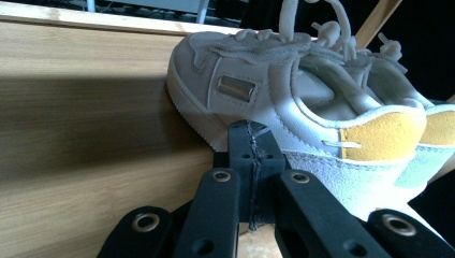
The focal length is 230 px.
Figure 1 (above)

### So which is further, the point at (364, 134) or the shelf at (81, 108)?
The shelf at (81, 108).

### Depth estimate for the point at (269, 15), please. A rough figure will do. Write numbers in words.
Fifty-six inches.

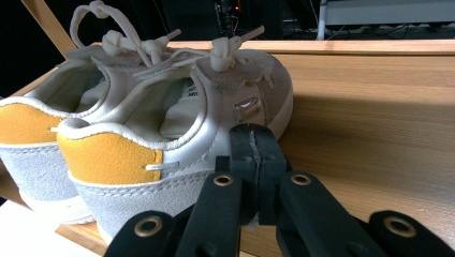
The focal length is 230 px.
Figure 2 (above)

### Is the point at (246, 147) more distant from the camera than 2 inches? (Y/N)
Y.

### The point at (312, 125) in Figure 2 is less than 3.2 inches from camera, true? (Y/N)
N.

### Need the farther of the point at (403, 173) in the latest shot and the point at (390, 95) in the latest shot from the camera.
The point at (390, 95) in the latest shot.

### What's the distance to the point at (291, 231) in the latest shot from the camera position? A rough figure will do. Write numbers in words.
Three inches.

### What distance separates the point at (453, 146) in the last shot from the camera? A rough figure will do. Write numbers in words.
Five inches.

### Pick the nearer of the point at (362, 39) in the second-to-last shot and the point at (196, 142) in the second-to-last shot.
The point at (196, 142) in the second-to-last shot.

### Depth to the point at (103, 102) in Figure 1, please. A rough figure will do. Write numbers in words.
Six inches.

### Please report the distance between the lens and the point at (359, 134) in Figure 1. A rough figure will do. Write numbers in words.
Four inches.

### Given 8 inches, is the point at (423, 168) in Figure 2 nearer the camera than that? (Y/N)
Y.

